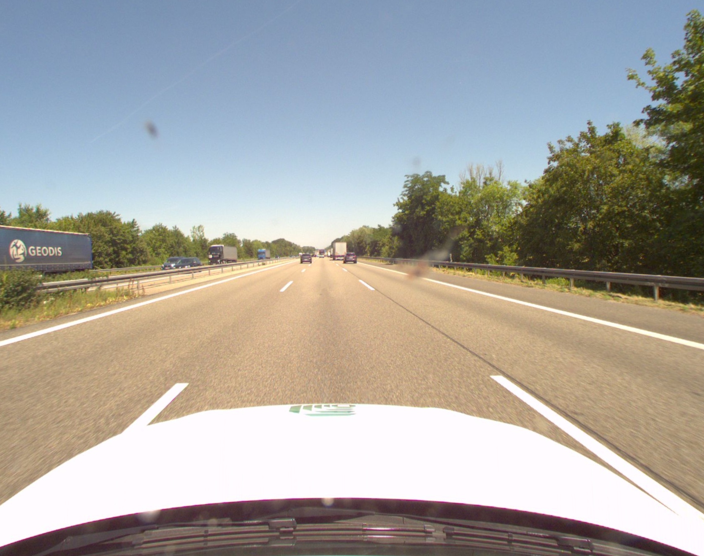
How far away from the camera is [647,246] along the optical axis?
18463 millimetres

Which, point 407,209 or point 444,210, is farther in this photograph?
point 407,209

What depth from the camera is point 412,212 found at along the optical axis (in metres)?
51.0

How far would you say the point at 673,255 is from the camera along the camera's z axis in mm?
16791

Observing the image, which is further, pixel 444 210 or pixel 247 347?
pixel 444 210

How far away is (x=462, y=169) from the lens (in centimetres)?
5035

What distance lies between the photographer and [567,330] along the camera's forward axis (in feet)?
26.7

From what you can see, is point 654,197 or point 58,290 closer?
point 58,290

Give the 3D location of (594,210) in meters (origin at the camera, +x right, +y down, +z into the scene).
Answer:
(12.47, -3.53, 22.30)

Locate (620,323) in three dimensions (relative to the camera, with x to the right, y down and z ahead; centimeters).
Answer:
(541, 87, 895)

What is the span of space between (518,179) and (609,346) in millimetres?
34896

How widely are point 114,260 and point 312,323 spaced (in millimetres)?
56673

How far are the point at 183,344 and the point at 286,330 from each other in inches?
81.1

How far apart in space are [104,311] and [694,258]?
20.0 metres

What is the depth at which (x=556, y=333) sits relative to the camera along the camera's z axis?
779cm

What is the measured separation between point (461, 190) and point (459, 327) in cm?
3712

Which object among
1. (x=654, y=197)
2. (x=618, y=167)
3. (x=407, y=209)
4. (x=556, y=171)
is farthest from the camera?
(x=407, y=209)

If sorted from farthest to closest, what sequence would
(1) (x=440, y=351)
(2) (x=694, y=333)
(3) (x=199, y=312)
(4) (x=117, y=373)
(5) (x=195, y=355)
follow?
(3) (x=199, y=312), (2) (x=694, y=333), (1) (x=440, y=351), (5) (x=195, y=355), (4) (x=117, y=373)

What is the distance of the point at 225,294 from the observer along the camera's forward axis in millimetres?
15104

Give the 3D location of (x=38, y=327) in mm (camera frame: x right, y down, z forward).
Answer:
(-6725, 1054, 8262)

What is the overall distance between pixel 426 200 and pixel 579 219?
90.3 feet

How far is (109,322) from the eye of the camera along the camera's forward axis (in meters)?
8.88

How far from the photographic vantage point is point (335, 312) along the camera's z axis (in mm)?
10641
